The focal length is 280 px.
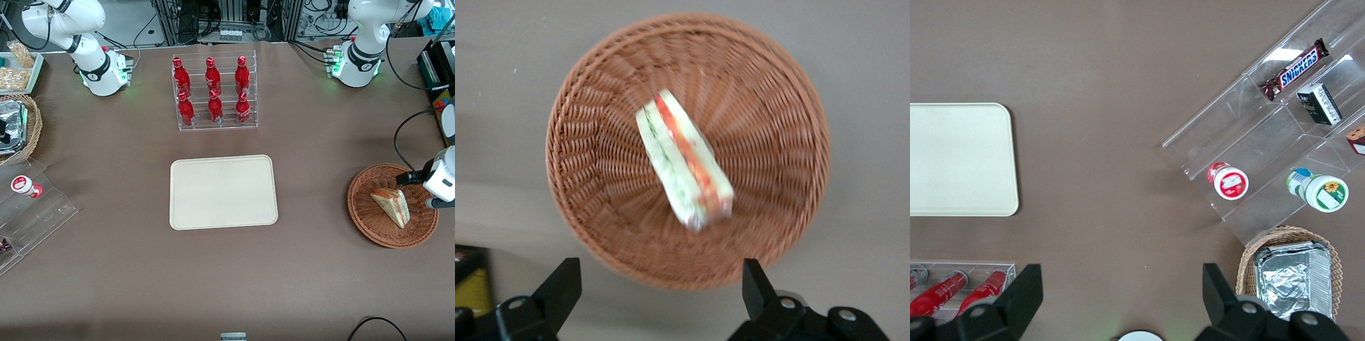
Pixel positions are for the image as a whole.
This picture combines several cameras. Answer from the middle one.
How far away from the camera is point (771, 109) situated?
0.301 m

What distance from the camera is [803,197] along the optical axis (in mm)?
292

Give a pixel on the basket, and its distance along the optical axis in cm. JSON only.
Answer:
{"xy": [775, 106], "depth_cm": 29.4}

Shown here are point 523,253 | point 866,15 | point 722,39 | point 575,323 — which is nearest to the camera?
point 722,39

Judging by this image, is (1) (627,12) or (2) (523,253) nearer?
(1) (627,12)

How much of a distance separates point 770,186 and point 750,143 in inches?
2.27

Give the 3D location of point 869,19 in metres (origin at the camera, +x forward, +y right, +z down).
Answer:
(0.285, 0.192, -0.161)

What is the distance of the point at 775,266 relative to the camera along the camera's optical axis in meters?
0.373

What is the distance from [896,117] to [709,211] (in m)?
0.257

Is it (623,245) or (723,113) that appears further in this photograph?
(623,245)

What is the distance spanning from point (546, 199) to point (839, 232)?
1.273 feet

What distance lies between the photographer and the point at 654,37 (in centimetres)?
25.9

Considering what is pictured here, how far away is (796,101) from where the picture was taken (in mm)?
269

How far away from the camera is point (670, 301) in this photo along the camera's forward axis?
40.1cm

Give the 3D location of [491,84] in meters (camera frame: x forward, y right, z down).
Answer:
(0.331, -0.232, -0.109)

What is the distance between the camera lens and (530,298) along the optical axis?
0.108 m

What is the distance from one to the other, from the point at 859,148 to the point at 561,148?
1.106 feet

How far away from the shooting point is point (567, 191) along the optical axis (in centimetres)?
30.6
